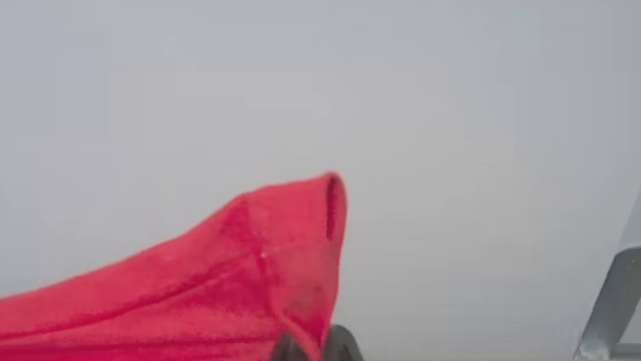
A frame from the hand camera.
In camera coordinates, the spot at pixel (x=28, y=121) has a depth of 385 mm.
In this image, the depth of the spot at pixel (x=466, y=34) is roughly 345 mm.
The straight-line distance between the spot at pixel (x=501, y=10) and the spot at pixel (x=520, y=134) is 96 mm.
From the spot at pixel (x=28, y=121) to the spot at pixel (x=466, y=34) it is 313 mm.
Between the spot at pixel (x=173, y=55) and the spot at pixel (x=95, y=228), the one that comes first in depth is the spot at pixel (x=173, y=55).
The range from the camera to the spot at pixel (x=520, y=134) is 388 mm.
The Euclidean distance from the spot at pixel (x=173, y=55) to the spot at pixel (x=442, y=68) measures 181 mm.
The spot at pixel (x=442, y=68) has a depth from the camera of 360 mm.
